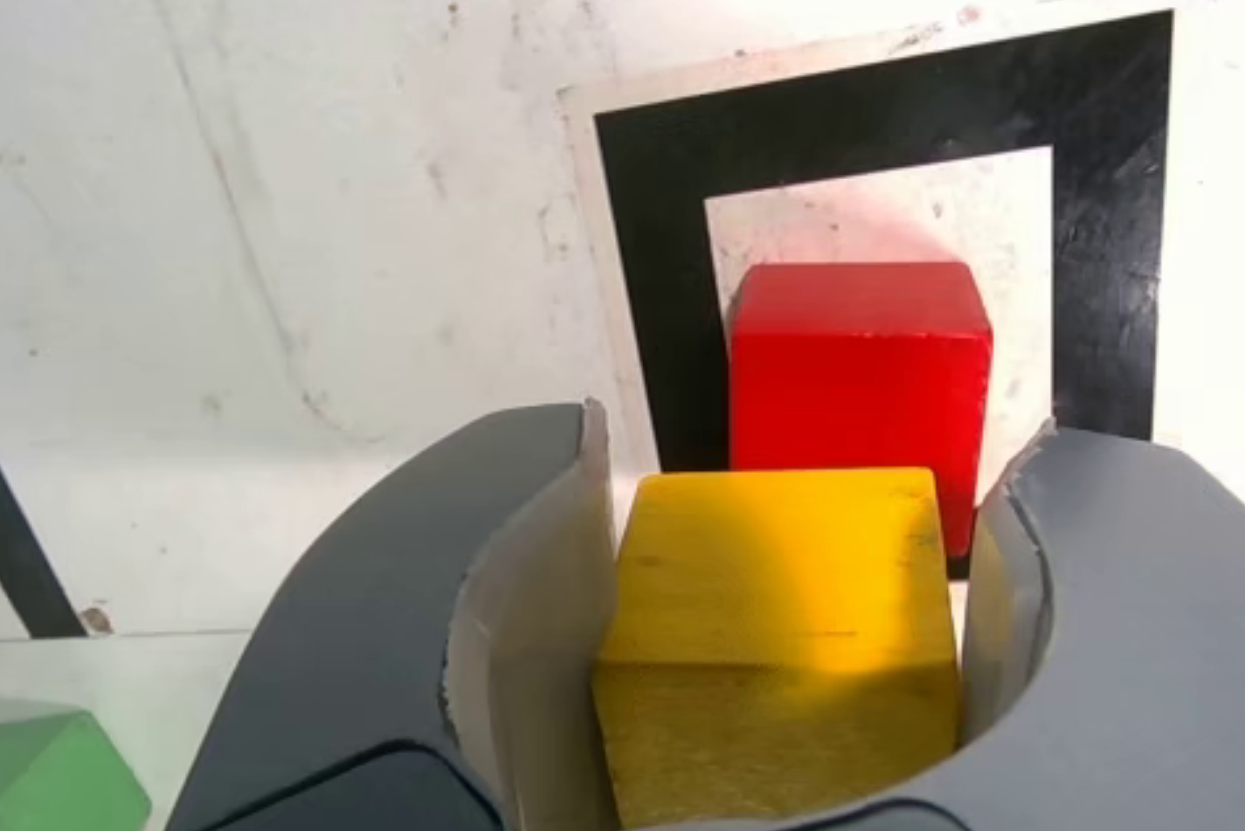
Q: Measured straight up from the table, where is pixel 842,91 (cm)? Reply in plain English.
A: Its height is 0.0 centimeters.
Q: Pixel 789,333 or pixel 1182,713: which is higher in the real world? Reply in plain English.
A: It's pixel 1182,713.
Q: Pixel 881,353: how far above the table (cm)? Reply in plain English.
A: It's 4.0 centimeters up.
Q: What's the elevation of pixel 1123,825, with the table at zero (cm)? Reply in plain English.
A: Its height is 14.8 centimeters.
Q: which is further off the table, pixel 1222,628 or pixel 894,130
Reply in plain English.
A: It's pixel 1222,628.
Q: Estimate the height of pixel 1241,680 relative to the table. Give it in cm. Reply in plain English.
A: Its height is 13.5 centimeters.
